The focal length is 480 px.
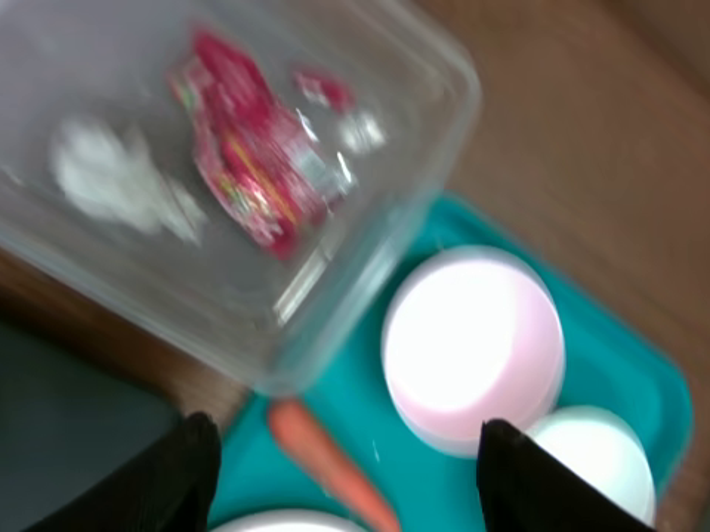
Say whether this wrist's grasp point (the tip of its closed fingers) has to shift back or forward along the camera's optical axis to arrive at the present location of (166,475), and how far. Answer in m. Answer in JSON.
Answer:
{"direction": "back", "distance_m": 0.026}

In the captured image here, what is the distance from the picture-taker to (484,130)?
1.146 feet

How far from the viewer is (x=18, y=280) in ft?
0.922

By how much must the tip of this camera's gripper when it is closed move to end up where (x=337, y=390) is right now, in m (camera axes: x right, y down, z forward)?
(-0.010, 0.050, 0.228)

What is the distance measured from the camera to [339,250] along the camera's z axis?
12.46 inches

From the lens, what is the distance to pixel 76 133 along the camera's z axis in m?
0.283

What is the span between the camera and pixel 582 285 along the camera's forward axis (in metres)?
0.370

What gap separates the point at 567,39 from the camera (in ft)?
1.197

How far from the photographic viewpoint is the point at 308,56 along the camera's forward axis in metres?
0.315

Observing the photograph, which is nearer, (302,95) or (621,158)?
(302,95)

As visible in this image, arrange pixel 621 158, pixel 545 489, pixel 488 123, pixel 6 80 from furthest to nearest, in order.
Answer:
pixel 621 158 → pixel 488 123 → pixel 6 80 → pixel 545 489

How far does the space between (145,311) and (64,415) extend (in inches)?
3.03

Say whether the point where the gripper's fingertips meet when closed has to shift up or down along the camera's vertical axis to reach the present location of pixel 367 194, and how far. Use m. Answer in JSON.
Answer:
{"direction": "up", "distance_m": 0.082}

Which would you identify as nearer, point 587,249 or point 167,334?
point 167,334

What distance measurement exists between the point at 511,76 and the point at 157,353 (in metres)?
0.313

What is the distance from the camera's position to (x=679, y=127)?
390 millimetres

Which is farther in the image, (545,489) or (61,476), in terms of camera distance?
(61,476)

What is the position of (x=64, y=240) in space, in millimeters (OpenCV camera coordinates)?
(-174, -16, 284)

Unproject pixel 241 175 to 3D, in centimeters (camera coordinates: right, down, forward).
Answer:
(-6.6, -5.3, 28.0)

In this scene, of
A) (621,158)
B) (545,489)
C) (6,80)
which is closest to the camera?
(545,489)

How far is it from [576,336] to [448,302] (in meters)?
0.111

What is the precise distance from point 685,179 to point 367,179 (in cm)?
27.2

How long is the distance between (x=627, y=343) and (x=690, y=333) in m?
0.077

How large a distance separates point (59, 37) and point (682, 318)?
491 millimetres

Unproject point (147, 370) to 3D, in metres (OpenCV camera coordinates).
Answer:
(-0.130, 0.065, 0.298)

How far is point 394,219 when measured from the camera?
9.22 inches

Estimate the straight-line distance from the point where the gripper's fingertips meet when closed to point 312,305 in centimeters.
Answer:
21.7
